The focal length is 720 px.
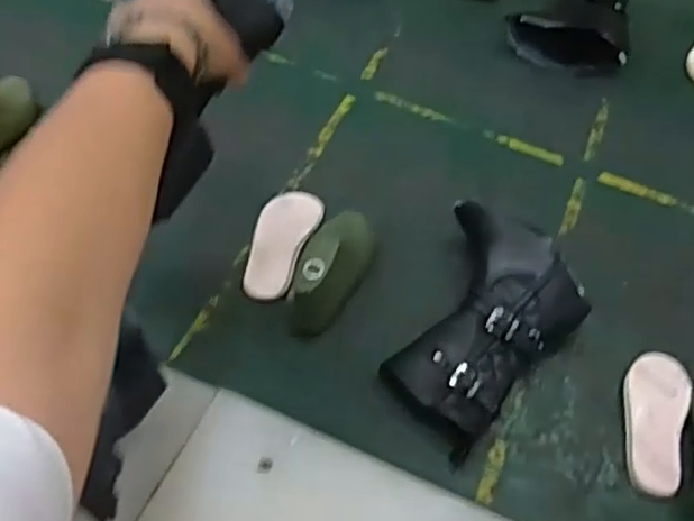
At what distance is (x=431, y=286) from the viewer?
0.660 m

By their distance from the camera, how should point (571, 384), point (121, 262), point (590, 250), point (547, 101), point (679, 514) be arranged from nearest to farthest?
1. point (121, 262)
2. point (679, 514)
3. point (571, 384)
4. point (590, 250)
5. point (547, 101)

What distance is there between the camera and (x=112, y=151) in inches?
11.88

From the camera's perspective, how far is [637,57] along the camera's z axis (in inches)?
35.39

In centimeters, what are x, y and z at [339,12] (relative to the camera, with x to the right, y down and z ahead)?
(-0.9, -31.3, 91.1)

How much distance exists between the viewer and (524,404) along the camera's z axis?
607mm

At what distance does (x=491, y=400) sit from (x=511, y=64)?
477 mm

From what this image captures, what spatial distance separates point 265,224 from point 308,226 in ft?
0.132

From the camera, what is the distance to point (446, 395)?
576 millimetres

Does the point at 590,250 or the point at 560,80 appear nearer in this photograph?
the point at 590,250

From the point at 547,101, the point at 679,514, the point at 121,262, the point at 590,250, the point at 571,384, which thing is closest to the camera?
the point at 121,262

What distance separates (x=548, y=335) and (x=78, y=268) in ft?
1.486

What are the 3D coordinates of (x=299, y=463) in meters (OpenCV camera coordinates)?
(-0.034, 0.146, 0.517)

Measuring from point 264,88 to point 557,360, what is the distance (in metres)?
0.433

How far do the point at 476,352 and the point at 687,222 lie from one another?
308 mm

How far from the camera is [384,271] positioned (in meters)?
0.672

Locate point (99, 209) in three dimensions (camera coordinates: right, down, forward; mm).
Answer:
(-99, -20, 288)

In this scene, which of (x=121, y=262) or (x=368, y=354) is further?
(x=368, y=354)

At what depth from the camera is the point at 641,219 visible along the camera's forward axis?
0.745m

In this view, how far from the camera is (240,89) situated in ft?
2.604

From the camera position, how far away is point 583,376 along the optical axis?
2.059ft

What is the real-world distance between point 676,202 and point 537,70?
9.45 inches

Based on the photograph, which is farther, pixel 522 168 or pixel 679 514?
pixel 522 168
